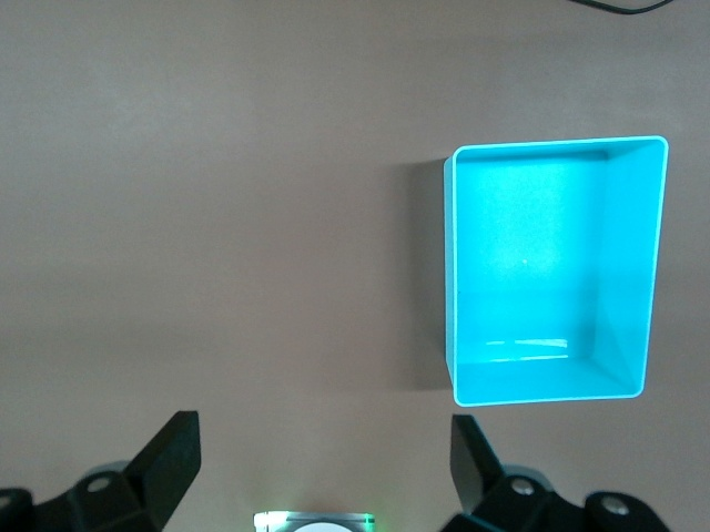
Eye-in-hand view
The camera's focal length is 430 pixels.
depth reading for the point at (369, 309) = 62.2 centimetres
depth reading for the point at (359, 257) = 60.5 centimetres
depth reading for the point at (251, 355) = 63.9 centimetres
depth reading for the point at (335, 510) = 70.1 centimetres
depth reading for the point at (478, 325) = 62.9 centimetres
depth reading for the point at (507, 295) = 61.8 centimetres
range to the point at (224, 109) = 55.9 centimetres
